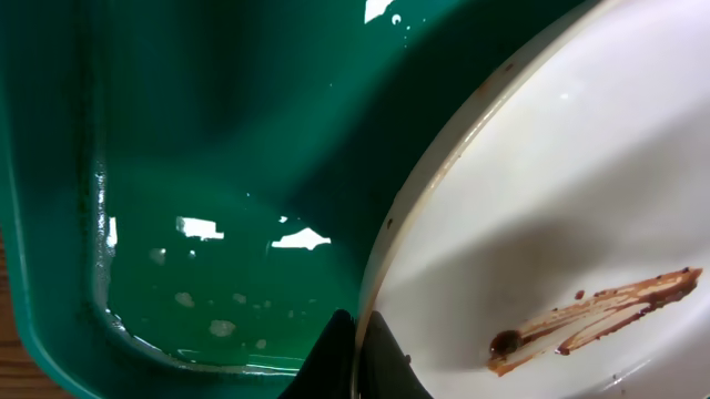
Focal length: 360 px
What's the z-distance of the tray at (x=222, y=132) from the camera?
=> 8.9 cm
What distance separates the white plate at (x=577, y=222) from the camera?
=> 11.5 cm
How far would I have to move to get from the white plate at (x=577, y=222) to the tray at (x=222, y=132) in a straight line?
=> 11.0 cm
